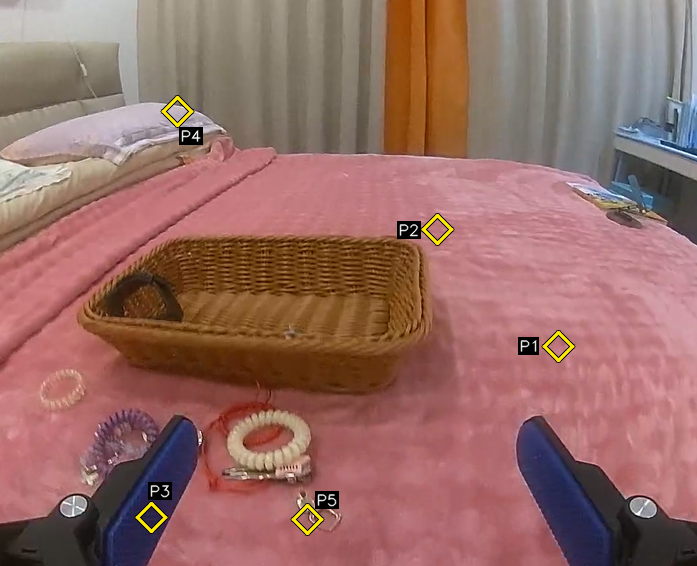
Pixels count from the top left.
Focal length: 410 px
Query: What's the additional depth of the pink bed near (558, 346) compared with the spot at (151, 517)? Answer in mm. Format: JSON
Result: {"result_mm": 256}
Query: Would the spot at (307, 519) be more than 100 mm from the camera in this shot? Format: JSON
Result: {"result": true}
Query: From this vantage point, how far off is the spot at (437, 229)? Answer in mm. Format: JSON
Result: {"result_mm": 623}
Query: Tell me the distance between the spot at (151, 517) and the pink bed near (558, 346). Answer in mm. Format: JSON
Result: {"result_mm": 348}
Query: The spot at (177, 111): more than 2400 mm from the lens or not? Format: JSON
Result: {"result": false}
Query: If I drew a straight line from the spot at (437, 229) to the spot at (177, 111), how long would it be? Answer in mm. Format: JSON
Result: {"result_mm": 1042}
